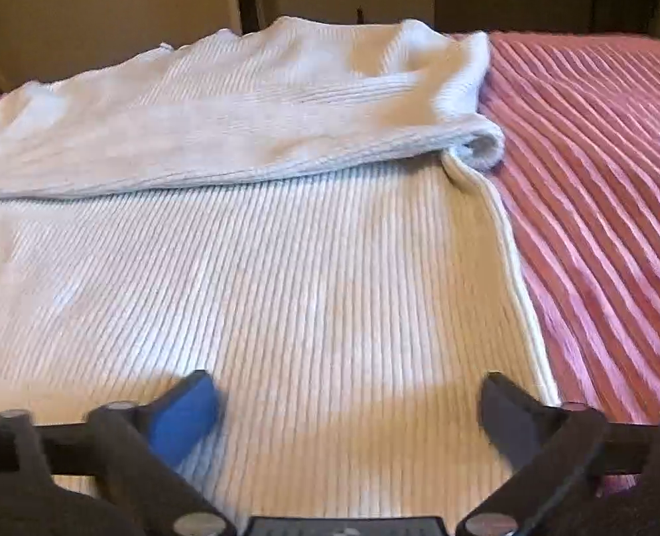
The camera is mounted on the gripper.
Query: How far away does the spot at pixel (243, 41) sit from the point where this was shot?
A. 15.0 inches
B. 8.1 inches
Result: A
Query: How long would a straight line from the spot at pixel (363, 157) to the spot at pixel (67, 389) be?
A. 6.6 inches
B. 13.0 inches
C. 25.4 inches
D. 3.4 inches
Result: A
Query: What depth does the camera see the spot at pixel (363, 157) at?
A. 18.5 inches
B. 9.3 inches
C. 4.7 inches
D. 36.9 inches
Result: B
Query: does the spot at pixel (142, 200) exceed 4 inches in distance from the camera
A. Yes
B. No
Result: A
